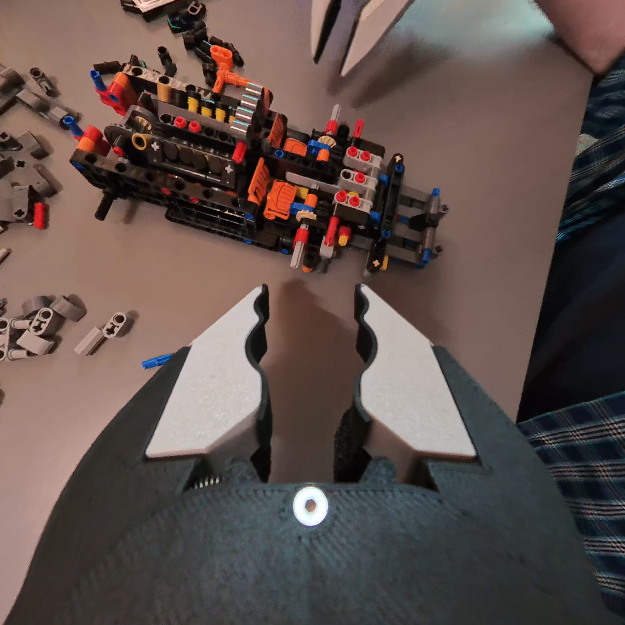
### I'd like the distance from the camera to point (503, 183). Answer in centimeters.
Close to 21.7 centimeters.

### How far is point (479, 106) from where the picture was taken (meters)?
Its depth is about 0.227 meters.

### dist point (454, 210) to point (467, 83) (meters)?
About 0.118 meters apart.

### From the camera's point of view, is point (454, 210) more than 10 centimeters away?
yes

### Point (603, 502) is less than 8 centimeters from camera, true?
no

